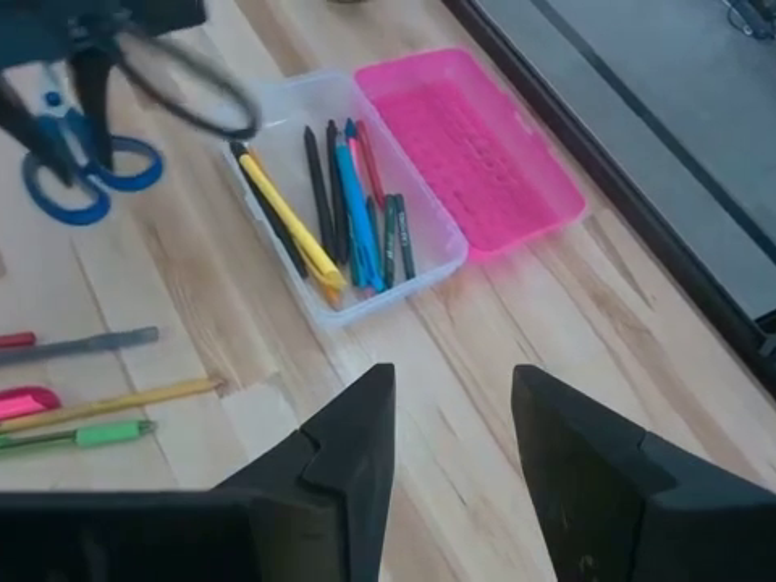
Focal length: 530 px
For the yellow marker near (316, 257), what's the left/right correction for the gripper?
Left: 0.078 m
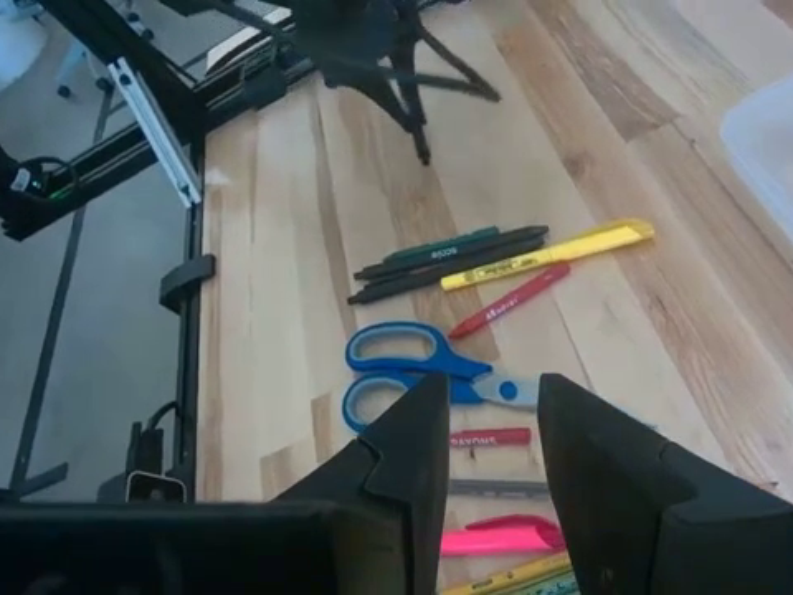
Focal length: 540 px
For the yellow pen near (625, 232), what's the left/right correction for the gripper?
Right: 0.100 m
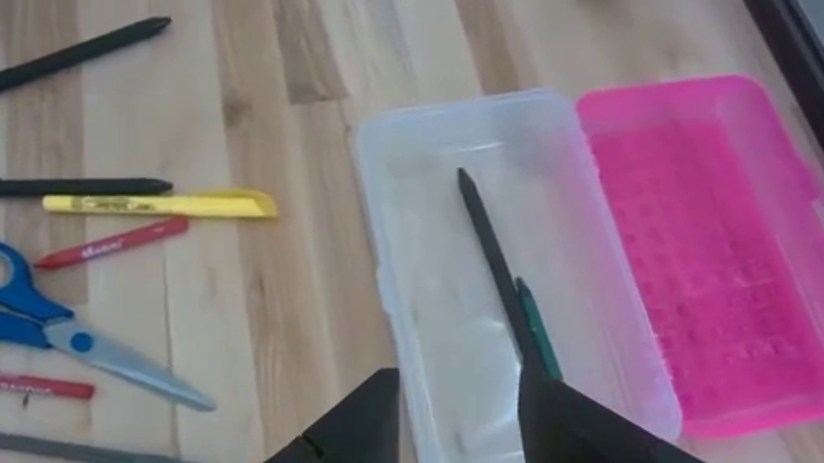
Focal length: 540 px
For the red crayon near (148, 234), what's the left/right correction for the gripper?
Left: 0.165 m
